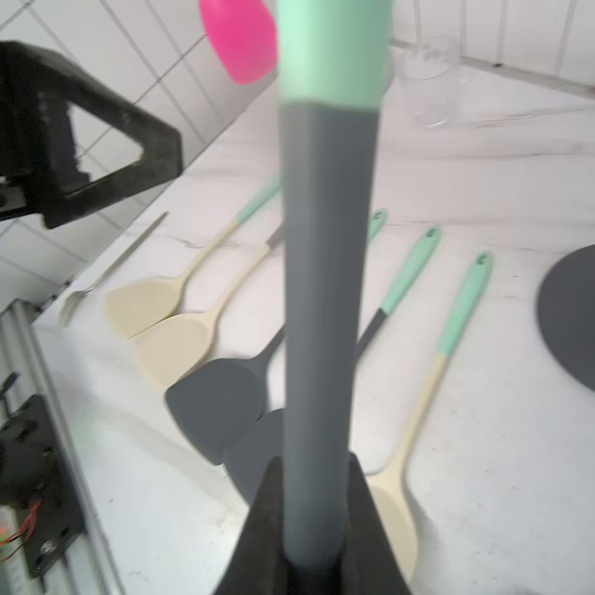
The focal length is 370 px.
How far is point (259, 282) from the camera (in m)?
0.47
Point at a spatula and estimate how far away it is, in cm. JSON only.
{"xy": [140, 303], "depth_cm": 49.4}
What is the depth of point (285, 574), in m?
0.06
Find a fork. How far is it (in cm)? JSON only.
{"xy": [78, 296], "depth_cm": 57.8}
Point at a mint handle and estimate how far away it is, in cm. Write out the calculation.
Position in the image: (418, 257)
Edge pixels: (383, 312), (437, 226)
Span in pixels = sqrt((437 - 383)**2 + (312 - 226)**2) = 102 px
True span ~ 11.4 cm
Distance = focal length * true span / span in pixels = 370 * 11.4 / 102 = 41.4 cm
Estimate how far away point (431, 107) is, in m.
0.48
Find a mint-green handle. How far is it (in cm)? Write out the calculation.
Position in the image: (476, 278)
Edge pixels: (443, 354), (487, 252)
Span in pixels = sqrt((487 - 443)**2 + (354 - 252)**2) = 111 px
True span ~ 11.3 cm
Distance = focal length * true span / span in pixels = 370 * 11.3 / 111 = 37.7 cm
